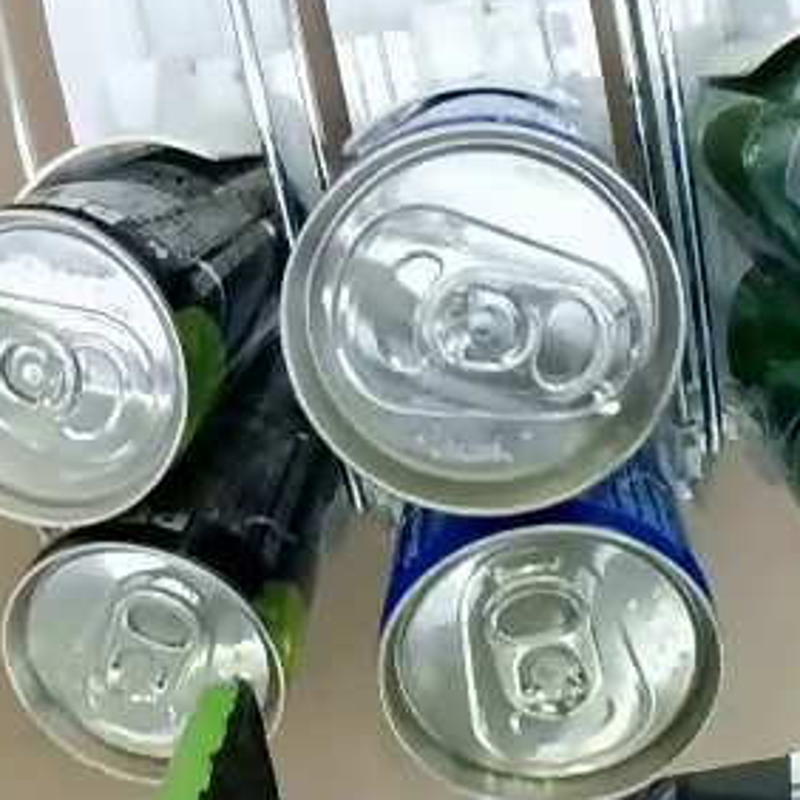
the black can @ (46, 358) distance from viewpoint - 15 cm
the blue can @ (478, 316) width, estimated - 5 cm
distance camera to the blue can @ (478, 316) - 13 cm
